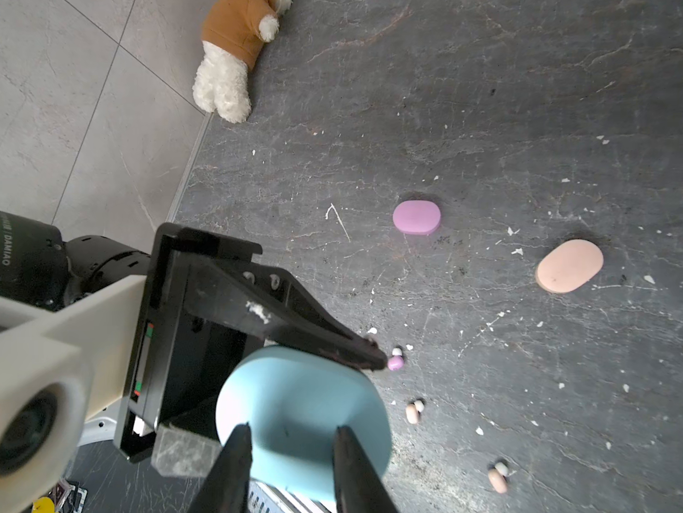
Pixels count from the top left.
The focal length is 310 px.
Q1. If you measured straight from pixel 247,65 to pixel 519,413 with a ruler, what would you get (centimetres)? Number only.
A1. 66.0

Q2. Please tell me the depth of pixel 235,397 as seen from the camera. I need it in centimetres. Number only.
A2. 10.1

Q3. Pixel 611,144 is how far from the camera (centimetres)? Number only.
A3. 39.7

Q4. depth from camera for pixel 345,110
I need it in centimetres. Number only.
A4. 52.0

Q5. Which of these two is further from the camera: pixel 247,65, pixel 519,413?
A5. pixel 247,65

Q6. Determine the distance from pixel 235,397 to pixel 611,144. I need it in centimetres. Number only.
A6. 47.2

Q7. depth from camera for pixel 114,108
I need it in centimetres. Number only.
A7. 53.3

